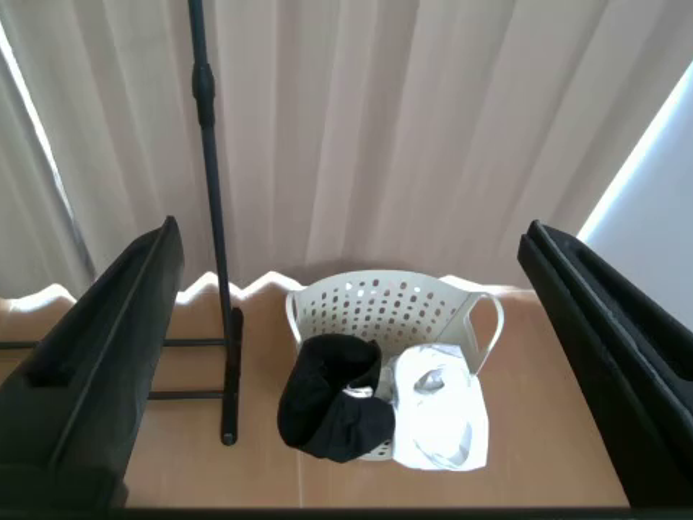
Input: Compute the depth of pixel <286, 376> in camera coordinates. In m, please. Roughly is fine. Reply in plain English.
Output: The distance between the lens and pixel <286, 376> is 1.28 metres.
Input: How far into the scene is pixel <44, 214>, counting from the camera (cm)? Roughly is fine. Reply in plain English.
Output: Relative to the camera, pixel <44, 214> sits at a depth of 112 centimetres.
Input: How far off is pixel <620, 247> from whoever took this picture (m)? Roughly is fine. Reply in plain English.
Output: Pixel <620, 247> lies at roughly 1.28 metres from the camera.
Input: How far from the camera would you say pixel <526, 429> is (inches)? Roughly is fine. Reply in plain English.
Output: The distance from the camera to pixel <526, 429> is 50 inches.
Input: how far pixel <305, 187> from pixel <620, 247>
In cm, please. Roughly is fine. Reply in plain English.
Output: The straight-line distance between pixel <305, 187> and pixel <620, 247> is 85 centimetres.
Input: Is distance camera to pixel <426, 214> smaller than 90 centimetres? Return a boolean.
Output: false
